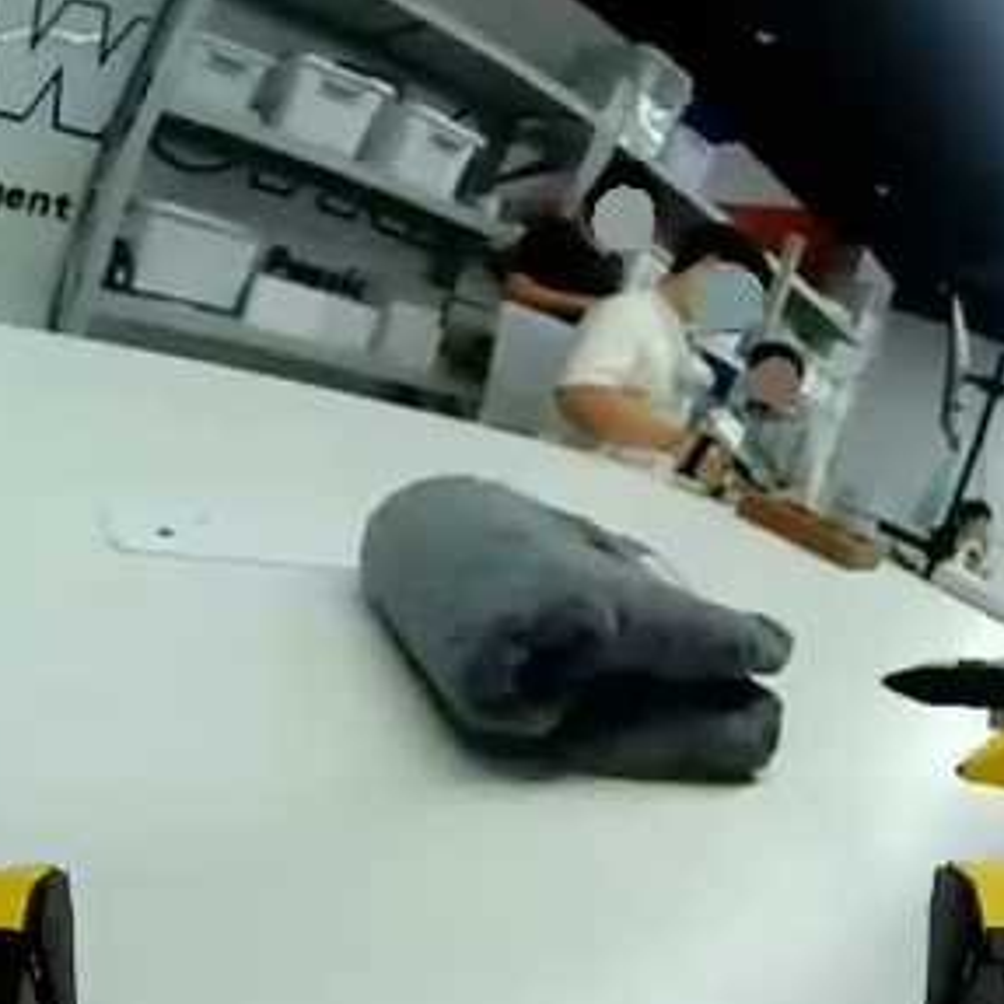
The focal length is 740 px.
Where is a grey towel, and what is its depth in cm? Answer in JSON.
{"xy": [571, 659], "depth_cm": 26.2}
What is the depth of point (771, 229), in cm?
420.2
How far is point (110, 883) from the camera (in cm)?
15.0
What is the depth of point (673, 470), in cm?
156.1
